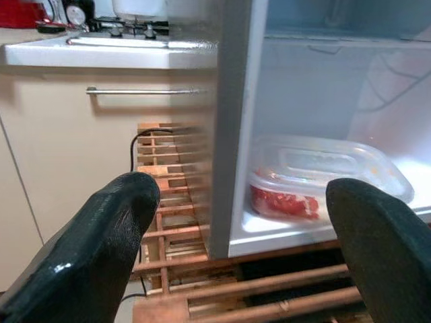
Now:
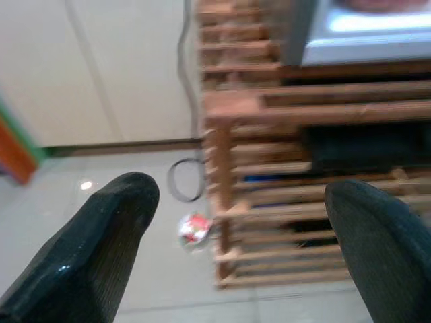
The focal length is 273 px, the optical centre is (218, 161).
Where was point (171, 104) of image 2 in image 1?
hidden
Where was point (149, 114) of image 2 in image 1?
hidden
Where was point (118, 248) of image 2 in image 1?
on the gripper
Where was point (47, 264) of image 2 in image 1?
on the gripper
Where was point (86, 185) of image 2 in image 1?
out of view
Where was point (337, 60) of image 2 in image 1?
[259, 251]
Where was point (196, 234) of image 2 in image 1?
out of view
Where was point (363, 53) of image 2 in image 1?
[279, 243]
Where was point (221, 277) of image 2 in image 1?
out of view
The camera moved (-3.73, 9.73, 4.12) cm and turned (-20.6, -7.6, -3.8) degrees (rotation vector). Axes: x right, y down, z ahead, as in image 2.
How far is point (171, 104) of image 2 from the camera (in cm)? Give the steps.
In image 1: hidden, so can't triangulate
Depth by eye: about 86.2 cm
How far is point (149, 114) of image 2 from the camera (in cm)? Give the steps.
In image 1: hidden, so can't triangulate
Depth by eye: about 88.9 cm
